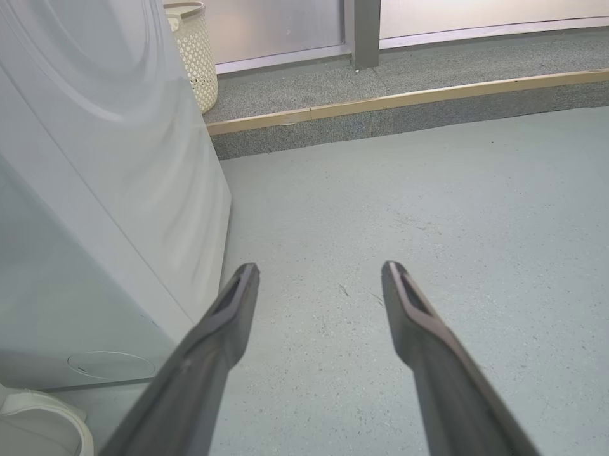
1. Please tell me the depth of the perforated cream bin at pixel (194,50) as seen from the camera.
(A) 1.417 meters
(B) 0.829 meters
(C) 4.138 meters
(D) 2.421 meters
(B)
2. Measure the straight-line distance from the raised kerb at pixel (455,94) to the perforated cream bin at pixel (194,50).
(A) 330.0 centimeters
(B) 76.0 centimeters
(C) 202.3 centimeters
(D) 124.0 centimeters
(B)
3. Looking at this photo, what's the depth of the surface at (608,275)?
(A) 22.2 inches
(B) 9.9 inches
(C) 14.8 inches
(A)
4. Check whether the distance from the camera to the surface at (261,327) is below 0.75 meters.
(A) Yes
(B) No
(A)
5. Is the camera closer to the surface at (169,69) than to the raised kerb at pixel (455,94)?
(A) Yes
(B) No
(A)
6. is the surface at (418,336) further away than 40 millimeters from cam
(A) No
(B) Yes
(B)
